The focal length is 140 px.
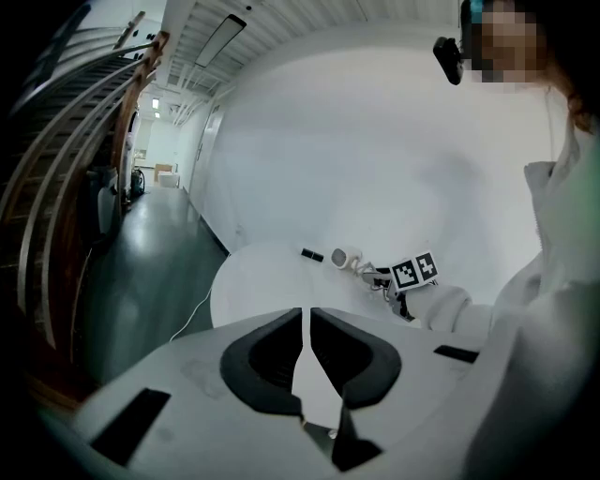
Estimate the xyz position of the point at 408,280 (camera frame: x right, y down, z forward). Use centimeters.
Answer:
(22.0, 8.6, 25.1)

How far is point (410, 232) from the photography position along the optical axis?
510 millimetres

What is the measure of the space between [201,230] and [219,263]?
0.761 metres

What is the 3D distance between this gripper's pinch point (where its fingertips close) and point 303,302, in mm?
184

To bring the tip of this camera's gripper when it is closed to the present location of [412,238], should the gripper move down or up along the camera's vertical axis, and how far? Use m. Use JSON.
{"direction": "up", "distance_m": 0.059}

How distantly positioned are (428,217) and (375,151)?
37.5 centimetres

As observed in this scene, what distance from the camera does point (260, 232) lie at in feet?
3.446

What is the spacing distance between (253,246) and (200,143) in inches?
118.00

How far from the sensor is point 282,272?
34.1 cm

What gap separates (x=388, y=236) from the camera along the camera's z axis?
1.848 feet

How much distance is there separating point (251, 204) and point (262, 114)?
2.679 ft

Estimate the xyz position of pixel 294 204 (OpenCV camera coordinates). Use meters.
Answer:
(-0.049, -0.212, 0.843)

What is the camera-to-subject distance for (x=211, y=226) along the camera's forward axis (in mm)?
1626

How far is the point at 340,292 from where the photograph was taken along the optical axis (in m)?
0.352

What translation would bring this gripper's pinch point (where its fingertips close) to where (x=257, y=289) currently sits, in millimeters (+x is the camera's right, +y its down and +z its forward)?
(-97, 43, 152)

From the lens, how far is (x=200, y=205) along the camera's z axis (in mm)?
1897

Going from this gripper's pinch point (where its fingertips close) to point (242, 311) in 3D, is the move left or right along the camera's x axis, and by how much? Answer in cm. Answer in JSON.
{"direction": "left", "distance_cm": 10.5}

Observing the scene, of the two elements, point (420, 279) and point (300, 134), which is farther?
point (300, 134)

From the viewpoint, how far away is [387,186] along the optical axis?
1.791ft

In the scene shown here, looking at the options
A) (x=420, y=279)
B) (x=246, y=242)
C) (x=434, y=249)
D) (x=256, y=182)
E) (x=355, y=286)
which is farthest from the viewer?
(x=246, y=242)

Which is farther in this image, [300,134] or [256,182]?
[256,182]

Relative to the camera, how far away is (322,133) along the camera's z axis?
0.697 metres

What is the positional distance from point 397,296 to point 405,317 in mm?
61

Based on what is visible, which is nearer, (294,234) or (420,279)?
(420,279)

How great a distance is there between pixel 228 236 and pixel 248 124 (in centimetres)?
114.0

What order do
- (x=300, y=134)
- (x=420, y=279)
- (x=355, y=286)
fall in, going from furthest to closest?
(x=300, y=134) > (x=355, y=286) > (x=420, y=279)

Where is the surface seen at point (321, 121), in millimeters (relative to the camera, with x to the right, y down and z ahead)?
(107, -699, 690)
